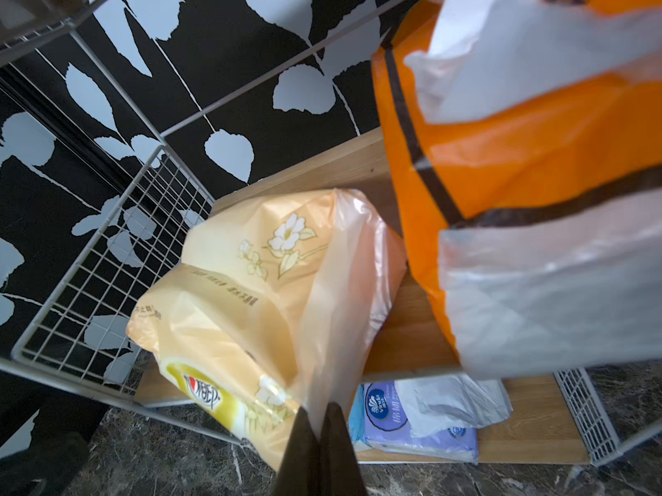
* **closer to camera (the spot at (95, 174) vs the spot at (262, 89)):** spot at (262, 89)
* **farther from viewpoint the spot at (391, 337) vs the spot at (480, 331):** spot at (391, 337)
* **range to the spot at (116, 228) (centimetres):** 58.8
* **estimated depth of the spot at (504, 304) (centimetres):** 7.0
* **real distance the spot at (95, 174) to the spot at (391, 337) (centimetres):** 70.1
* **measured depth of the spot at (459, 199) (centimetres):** 6.8
